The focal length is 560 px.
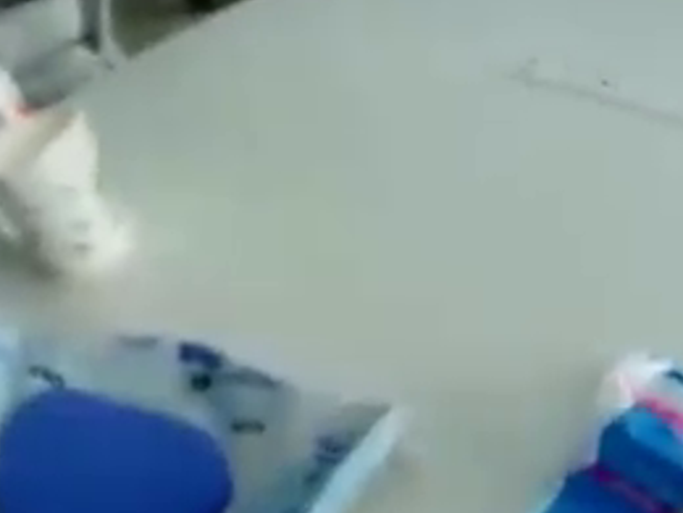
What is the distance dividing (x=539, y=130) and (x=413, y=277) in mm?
150

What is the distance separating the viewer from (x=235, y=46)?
0.552m

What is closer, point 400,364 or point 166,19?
point 400,364

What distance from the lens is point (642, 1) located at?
543mm

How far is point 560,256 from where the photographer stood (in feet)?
0.764

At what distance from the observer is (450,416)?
18.1 centimetres

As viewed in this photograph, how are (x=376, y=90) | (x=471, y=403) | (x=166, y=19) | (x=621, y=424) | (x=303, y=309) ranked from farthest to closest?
(x=166, y=19) → (x=376, y=90) → (x=303, y=309) → (x=471, y=403) → (x=621, y=424)

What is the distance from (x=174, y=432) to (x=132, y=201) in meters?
0.195

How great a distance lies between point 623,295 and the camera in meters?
0.211

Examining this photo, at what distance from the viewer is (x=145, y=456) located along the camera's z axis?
6.74 inches

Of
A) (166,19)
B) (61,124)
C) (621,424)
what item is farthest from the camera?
(166,19)

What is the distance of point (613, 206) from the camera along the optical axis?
255 millimetres

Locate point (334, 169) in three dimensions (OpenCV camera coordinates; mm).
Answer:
(-3, -49, 314)

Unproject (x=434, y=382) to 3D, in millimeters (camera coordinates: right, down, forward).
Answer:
(34, 44, 193)

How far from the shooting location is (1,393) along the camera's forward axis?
20.2 centimetres

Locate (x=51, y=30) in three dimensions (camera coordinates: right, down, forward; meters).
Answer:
(-0.932, -0.819, 1.610)

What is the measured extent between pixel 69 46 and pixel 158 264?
175.3cm

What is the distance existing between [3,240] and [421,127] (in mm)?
286

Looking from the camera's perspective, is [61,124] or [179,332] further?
[61,124]

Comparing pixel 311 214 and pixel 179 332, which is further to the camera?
pixel 311 214

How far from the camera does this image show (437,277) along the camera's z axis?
0.767ft

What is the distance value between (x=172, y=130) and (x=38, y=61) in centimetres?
160.8

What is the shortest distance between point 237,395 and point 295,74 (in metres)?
0.324
